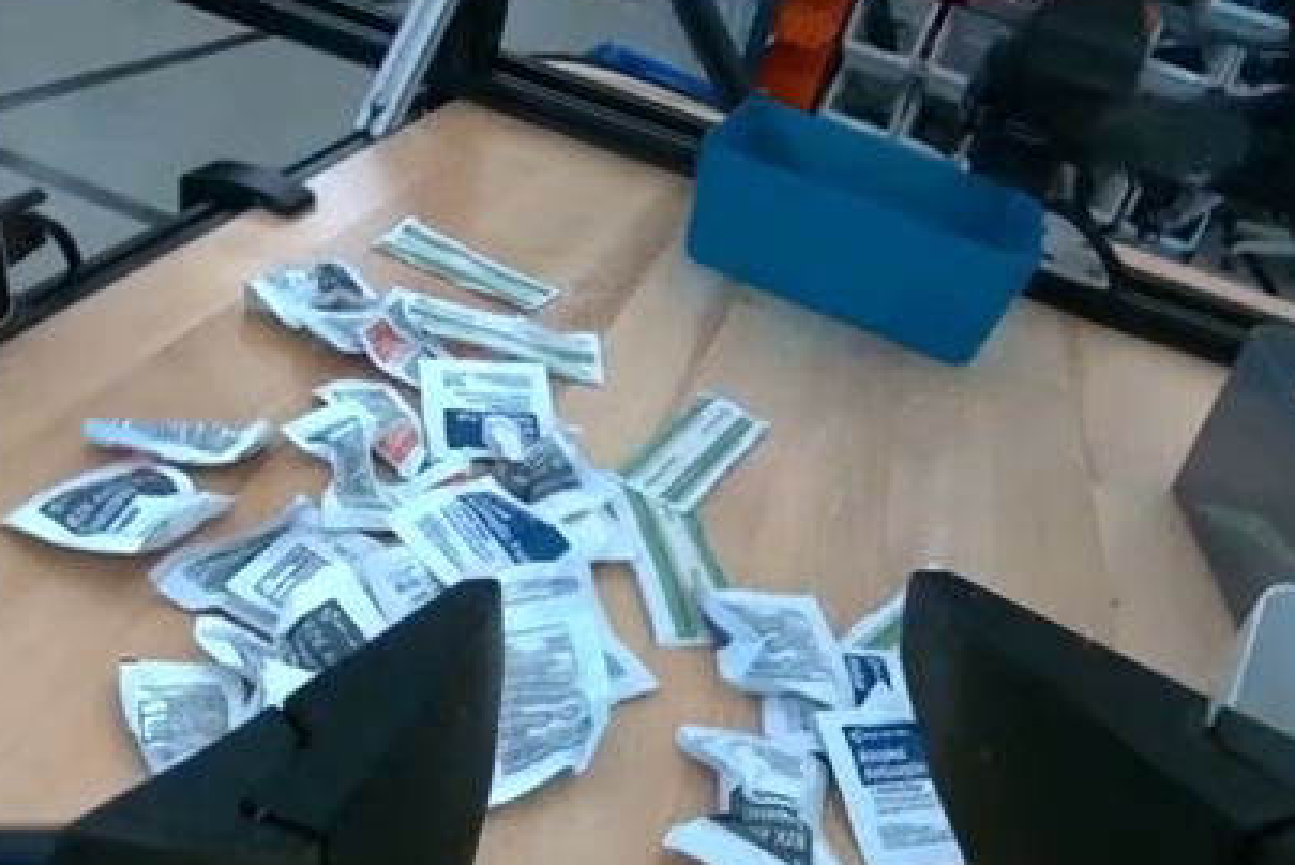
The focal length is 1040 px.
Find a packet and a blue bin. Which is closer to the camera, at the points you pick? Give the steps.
Packet: at (763, 844), depth ≈ 27.6 cm
Blue bin: at (846, 223), depth ≈ 53.8 cm
Comparison: 27.6 < 53.8
Answer: packet
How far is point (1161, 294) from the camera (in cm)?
68.0
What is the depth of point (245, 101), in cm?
277.6
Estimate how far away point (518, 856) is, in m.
0.26
